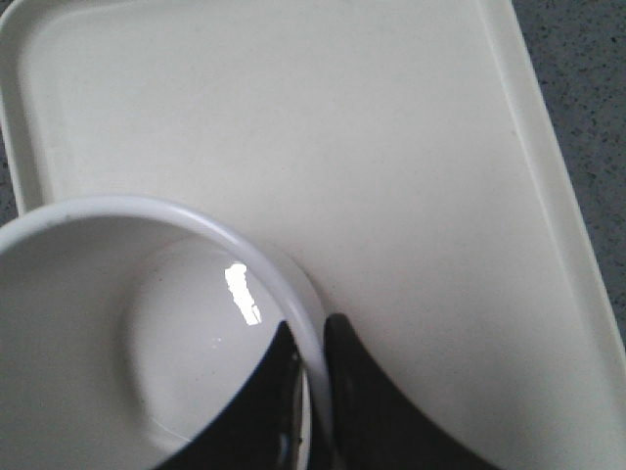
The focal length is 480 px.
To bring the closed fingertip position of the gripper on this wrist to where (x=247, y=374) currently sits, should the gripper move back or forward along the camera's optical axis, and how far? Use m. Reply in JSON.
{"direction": "forward", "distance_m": 0.060}

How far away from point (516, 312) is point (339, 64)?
0.134 meters

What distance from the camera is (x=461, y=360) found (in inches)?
8.07

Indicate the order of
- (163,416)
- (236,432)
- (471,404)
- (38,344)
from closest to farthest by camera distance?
1. (236,432)
2. (38,344)
3. (163,416)
4. (471,404)

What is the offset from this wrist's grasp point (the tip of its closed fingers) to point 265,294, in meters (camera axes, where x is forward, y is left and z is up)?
(0.060, 0.019, 0.006)

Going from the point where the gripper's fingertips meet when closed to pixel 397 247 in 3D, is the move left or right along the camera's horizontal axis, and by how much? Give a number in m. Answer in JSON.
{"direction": "right", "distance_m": 0.035}

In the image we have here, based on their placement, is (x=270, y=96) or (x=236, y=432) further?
(x=270, y=96)

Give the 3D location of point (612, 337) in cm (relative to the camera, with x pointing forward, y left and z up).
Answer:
(20.4, -12.7, -4.8)

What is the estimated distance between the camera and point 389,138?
21.4 centimetres

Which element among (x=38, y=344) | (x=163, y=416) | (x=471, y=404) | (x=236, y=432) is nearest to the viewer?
(x=236, y=432)

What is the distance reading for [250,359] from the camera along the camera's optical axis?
0.177 meters

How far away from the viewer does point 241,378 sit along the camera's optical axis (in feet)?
0.577

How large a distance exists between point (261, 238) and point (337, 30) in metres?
0.100

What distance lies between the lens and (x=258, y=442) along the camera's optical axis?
6.7cm

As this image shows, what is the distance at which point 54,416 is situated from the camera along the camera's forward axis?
0.143 metres

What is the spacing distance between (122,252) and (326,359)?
8.4cm

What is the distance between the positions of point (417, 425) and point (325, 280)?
0.438 ft

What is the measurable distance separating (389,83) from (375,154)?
1.31 inches

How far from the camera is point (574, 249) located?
0.693 ft

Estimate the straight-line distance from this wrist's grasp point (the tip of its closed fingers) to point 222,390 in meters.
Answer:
0.074

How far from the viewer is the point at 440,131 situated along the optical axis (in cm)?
21.6

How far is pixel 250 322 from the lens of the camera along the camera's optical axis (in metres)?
0.178

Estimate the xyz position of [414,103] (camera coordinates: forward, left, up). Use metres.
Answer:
(0.217, -0.047, 0.054)

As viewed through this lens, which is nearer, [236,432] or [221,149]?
[236,432]

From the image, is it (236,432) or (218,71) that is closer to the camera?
(236,432)

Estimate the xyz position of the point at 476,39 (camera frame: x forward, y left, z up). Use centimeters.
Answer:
(22.2, -7.6, 8.4)

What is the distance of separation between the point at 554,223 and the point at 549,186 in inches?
0.65
